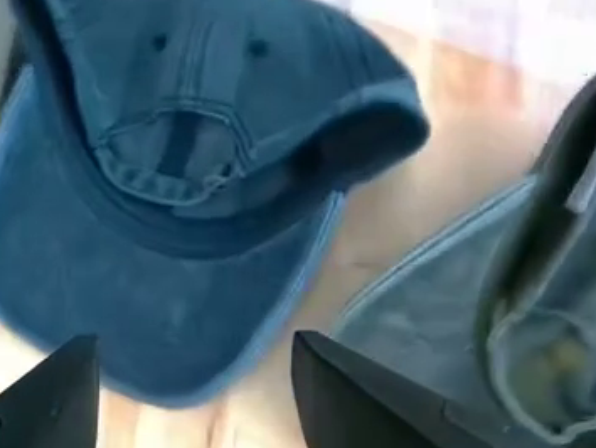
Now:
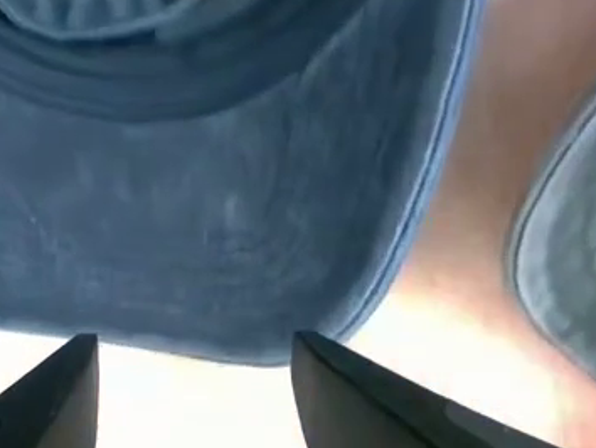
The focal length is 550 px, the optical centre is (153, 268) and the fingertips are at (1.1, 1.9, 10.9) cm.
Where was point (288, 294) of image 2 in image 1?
[190, 367]
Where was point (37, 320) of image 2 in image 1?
[38, 334]
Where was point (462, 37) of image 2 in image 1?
[306, 266]
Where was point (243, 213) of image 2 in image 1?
[182, 317]
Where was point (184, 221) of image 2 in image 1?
[148, 311]
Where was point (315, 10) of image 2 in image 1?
[254, 232]
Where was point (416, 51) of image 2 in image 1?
[287, 266]
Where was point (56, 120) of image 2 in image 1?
[103, 230]
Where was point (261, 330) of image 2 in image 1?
[168, 386]
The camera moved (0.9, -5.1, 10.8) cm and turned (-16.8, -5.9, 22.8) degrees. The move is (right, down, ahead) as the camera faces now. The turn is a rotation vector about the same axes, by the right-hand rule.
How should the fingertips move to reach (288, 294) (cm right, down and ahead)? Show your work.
Match in image 1: (190, 367)
Lens distortion: small
With the camera's turn undone = (190, 367) rotated by (16.8, 5.9, -22.8) degrees = (250, 175)
Disparity in y = 175 - 294 = -119 px
Pixels from centre = 175 - 268 = -93 px
Depth = (focal length * move down - pixels from centre * move ahead) / disparity = (550 * (-5.1) - (-93) * 10.8) / (-119) = (-2805 - (-1004.4)) / (-119) = -1800.6 / (-119) = 15.1 cm
Right of the camera = (x - centre x) * depth / focal length = (288 - 153) * 15.1 / 550 = 3.7 cm
Down from the camera = (y - centre y) * depth / focal length = (294 - 268) * 15.1 / 550 = 0.7 cm
Offset = (right, down, depth) - fingertips = (3.7, 0.7, 15.1) - (1.1, 1.9, 10.9) = (2.6, -1.2, 4.2) cm
If I closed now, would that point be between the fingertips? no
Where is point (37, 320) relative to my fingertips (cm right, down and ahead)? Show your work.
Match in image 1: (38, 334)
Lens distortion: small
With the camera's turn undone = (38, 334) rotated by (16.8, 5.9, -22.8) degrees = (97, 204)
Disparity in y = 204 - 320 = -116 px
Pixels from centre = 204 - 268 = -64 px
Depth = (focal length * move down - pixels from centre * move ahead) / disparity = (550 * (-5.1) - (-64) * 10.8) / (-116) = (-2805 - (-691.2)) / (-116) = -2113.8 / (-116) = 18.2 cm
Right of the camera = (x - centre x) * depth / focal length = (37 - 153) * 18.2 / 550 = -3.8 cm
Down from the camera = (y - centre y) * depth / focal length = (320 - 268) * 18.2 / 550 = 1.7 cm
Offset = (right, down, depth) - fingertips = (-3.8, 1.7, 18.2) - (1.1, 1.9, 10.9) = (-4.9, -0.2, 7.3) cm
If I closed now, would that point be between the fingertips? no
